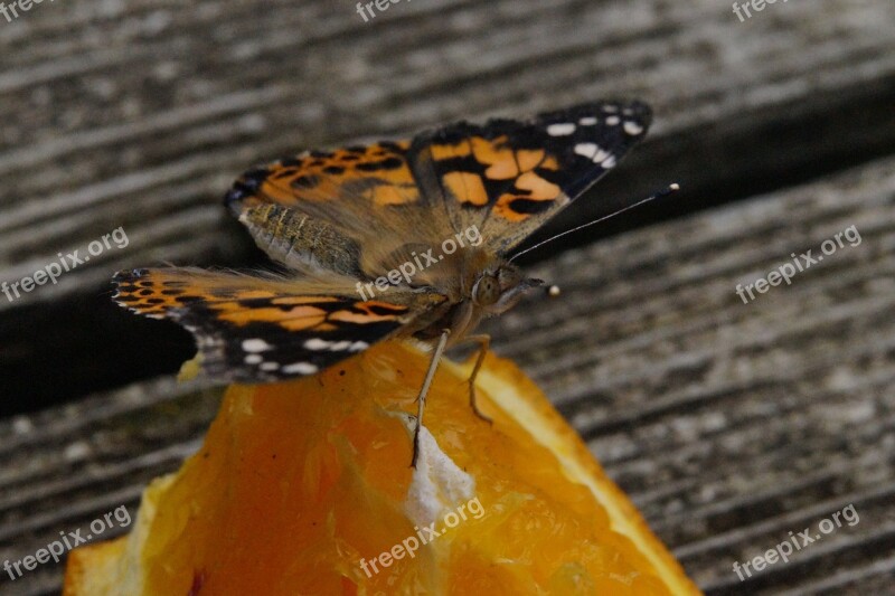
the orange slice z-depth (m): 0.11
